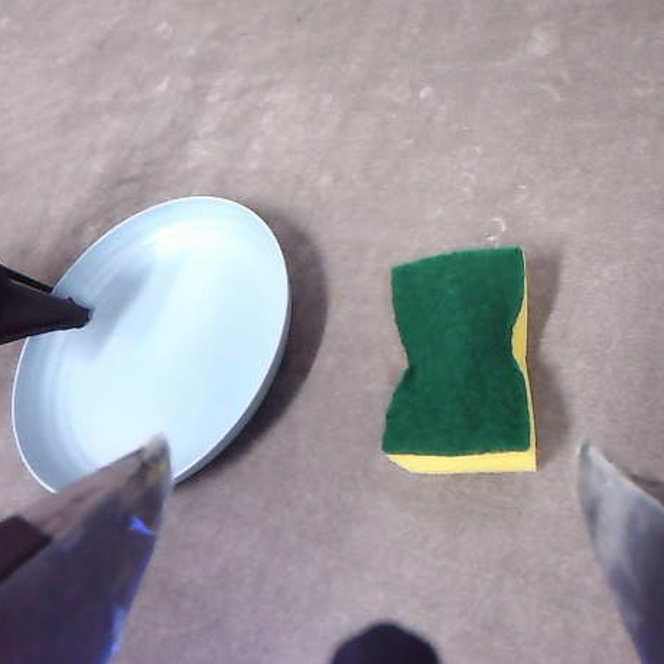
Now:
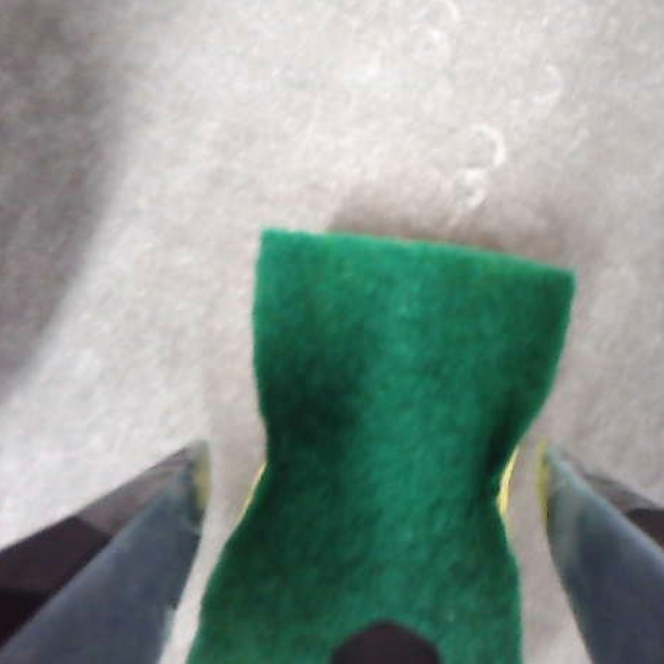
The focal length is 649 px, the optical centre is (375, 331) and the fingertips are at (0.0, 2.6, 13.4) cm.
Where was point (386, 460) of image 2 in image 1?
[456, 347]
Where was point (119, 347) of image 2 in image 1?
[343, 352]
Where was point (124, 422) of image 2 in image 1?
[349, 382]
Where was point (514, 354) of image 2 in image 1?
[501, 285]
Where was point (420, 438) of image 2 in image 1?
[467, 326]
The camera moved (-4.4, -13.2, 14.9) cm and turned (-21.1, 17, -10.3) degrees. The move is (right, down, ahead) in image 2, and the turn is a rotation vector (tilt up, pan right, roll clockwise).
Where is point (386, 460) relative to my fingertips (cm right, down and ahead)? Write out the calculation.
In image 1: (456, 347)
Lens distortion: small
Without the rotation = (456, 347) rotated by (21.1, -17, 10.3) degrees = (278, 95)
Disparity in y = 95 − 460 = -365 px
Pixels from centre = 95 − 331 = -236 px
Depth = (focal length × move down − pixels from centre × move ahead) ÷ disparity = (649 × (-13.2) − (-236) × 14.9) ÷ (-365) = (-8566.8 − (-3516.4)) ÷ (-365) = -5050.4 ÷ (-365) = 13.8 cm
Right of the camera = (x − centre x) × depth ÷ focal length = (386 − 375) × 13.8 ÷ 649 = 0.2 cm
Down from the camera = (y − centre y) × depth ÷ focal length = (460 − 331) × 13.8 ÷ 649 = 2.7 cm
Offset = (right, down, depth) − fingertips = (0.2, 2.7, 13.8) − (0.0, 2.6, 13.4) = (0.2, 0.1, 0.4) cm
Between the fingers? yes
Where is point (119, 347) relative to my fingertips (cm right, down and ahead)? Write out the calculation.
In image 1: (343, 352)
Lens distortion: small
Without the rotation = (343, 352) rotated by (21.1, -17, 10.3) degrees = (151, 71)
Disparity in y = 71 − 347 = -276 px
Pixels from centre = 71 − 331 = -260 px
Depth = (focal length × move down − pixels from centre × move ahead) ÷ disparity = (649 × (-13.2) − (-260) × 14.9) ÷ (-276) = (-8566.8 − (-3874)) ÷ (-276) = -4692.8 ÷ (-276) = 17.0 cm
Right of the camera = (x − centre x) × depth ÷ focal length = (119 − 375) × 17.0 ÷ 649 = -6.7 cm
Down from the camera = (y − centre y) × depth ÷ focal length = (347 − 331) × 17.0 ÷ 649 = 0.4 cm
Offset = (right, down, depth) − fingertips = (-6.7, 0.4, 17.0) − (0.0, 2.6, 13.4) = (-6.7, -2.2, 3.6) cm
Between the fingers? no
